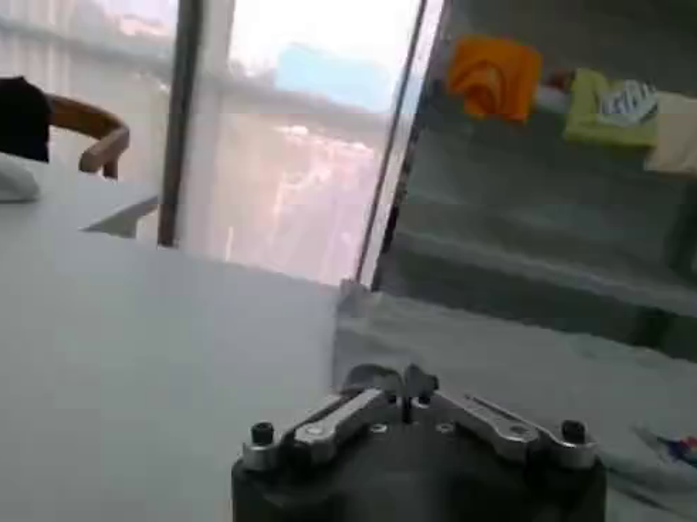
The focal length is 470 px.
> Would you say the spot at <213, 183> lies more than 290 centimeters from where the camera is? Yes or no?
no
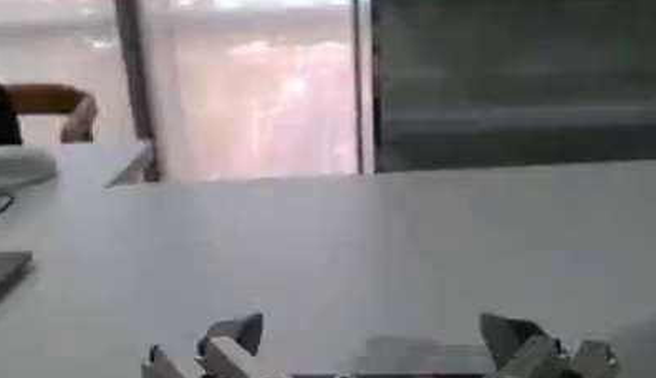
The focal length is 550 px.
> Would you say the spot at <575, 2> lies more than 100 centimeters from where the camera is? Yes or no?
yes
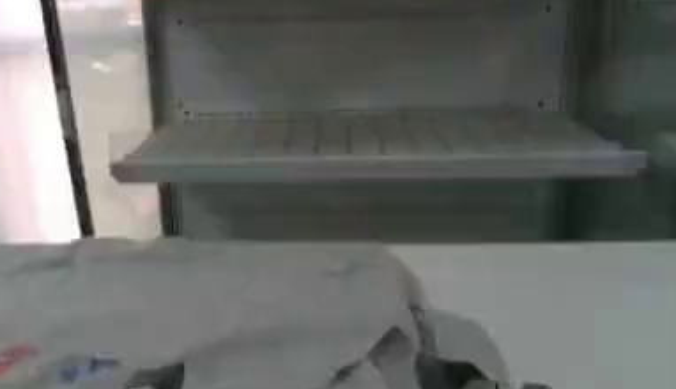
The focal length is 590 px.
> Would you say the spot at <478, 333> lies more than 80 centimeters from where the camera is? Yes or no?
no
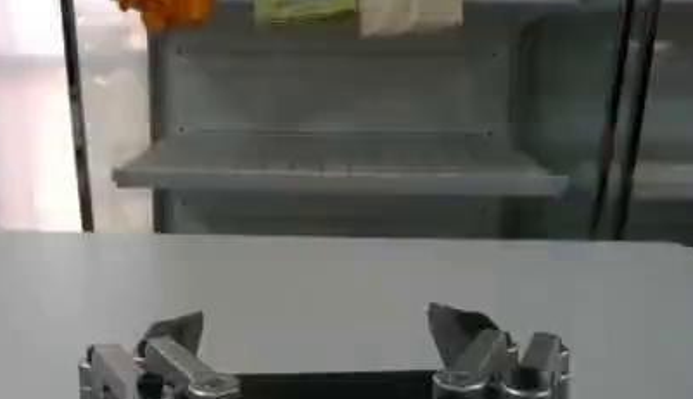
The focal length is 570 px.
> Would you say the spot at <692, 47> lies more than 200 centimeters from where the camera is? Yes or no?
no
